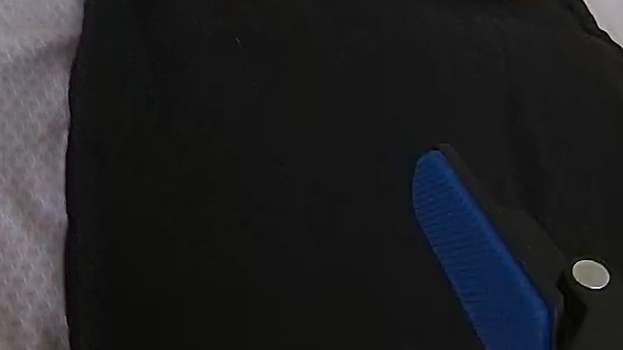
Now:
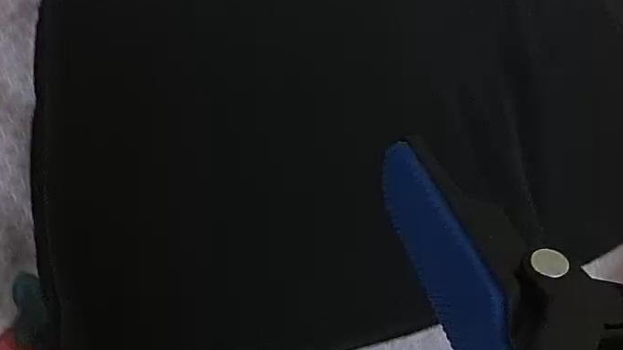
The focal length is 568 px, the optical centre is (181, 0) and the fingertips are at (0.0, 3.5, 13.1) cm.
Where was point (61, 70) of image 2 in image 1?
[90, 189]
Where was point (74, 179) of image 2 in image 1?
[105, 290]
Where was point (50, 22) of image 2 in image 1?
[79, 143]
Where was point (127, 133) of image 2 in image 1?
[150, 247]
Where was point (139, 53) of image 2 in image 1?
[161, 173]
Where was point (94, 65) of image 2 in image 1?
[120, 187]
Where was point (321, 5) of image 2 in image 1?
[329, 114]
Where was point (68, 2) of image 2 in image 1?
[95, 123]
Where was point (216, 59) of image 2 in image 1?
[231, 172]
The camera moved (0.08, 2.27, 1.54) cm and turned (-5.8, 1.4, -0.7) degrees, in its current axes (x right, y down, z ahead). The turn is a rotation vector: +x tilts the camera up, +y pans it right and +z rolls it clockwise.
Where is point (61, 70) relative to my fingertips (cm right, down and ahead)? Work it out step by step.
Same point in image 1: (90, 189)
Lens distortion: too large to triangulate
Depth ≈ 15.4 cm
Right of the camera = (x − centre x) × depth / focal length = (61 − 181) × 15.4 / 568 = -3.3 cm
Down from the camera = (y − centre y) × depth / focal length = (70 − 0) × 15.4 / 568 = 1.9 cm
Offset = (right, down, depth) − fingertips = (-3.3, 1.9, 15.4) − (0.0, 3.5, 13.1) = (-3.3, -1.6, 2.3) cm
Would the fingertips close on that exact spot? no
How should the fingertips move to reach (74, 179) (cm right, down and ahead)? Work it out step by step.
Same point in image 1: (105, 290)
Lens distortion: too large to triangulate
Depth ≈ 14.1 cm
Right of the camera ≈ -2.8 cm
Down from the camera ≈ 4.7 cm
Offset = (right, down, depth) − fingertips = (-2.8, 4.7, 14.1) − (0.0, 3.5, 13.1) = (-2.8, 1.2, 1.0) cm
Would the fingertips close on that exact spot? maybe
